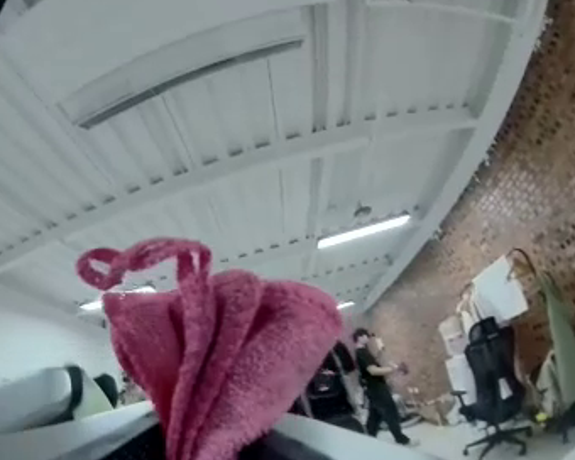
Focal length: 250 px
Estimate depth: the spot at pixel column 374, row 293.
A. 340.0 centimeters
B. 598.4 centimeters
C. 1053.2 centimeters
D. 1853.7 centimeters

B

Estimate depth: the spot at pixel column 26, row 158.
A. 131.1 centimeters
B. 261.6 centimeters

A

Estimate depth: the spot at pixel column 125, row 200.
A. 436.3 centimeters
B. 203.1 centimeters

B

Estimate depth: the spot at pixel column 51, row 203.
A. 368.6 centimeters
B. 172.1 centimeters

B

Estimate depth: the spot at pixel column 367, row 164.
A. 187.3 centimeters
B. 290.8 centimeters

B

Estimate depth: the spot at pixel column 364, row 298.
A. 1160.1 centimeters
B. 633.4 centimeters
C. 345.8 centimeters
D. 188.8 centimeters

B

